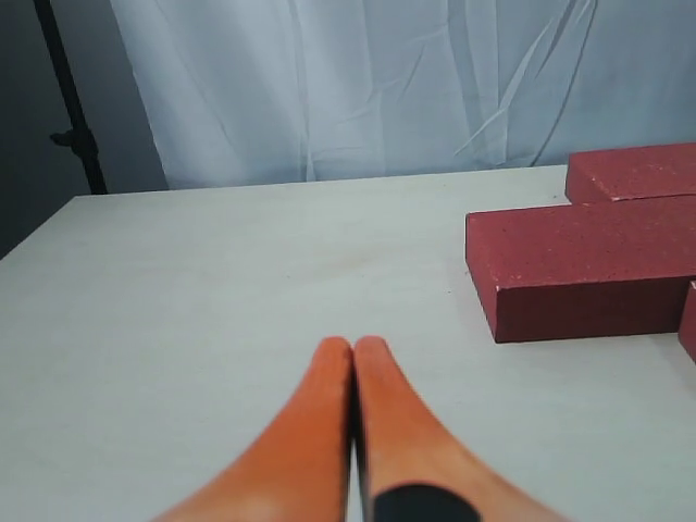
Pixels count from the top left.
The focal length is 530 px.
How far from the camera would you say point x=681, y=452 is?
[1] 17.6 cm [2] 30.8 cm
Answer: [2] 30.8 cm
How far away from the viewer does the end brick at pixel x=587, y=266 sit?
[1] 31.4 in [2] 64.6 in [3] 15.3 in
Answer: [3] 15.3 in
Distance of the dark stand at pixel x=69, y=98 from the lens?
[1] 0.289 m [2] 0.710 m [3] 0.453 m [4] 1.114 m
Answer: [2] 0.710 m
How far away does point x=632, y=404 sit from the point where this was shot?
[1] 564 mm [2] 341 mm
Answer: [2] 341 mm
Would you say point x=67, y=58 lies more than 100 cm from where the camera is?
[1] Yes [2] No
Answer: [2] No
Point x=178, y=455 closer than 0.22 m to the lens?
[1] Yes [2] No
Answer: [2] No
